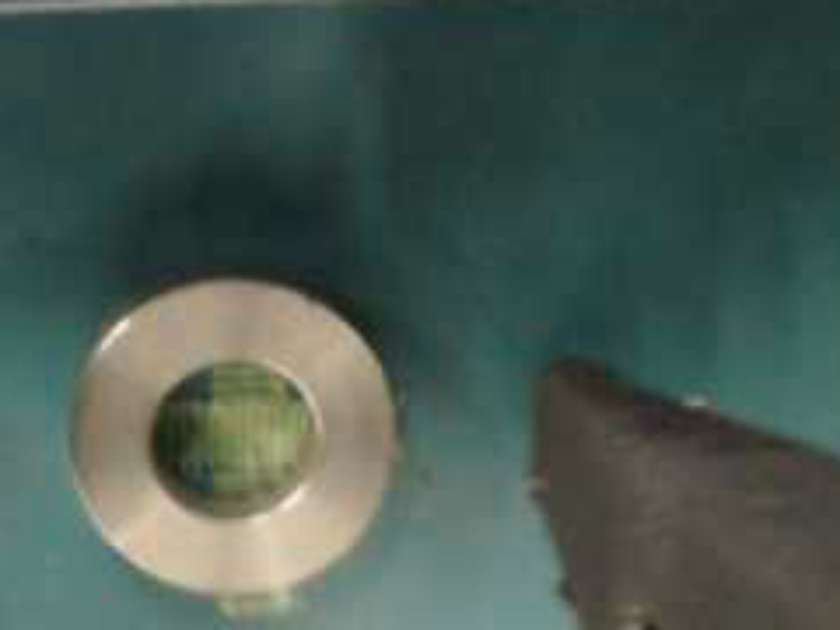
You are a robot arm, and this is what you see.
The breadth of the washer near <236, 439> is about 2.4 centimetres.
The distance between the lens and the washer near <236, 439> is 16.8 centimetres.
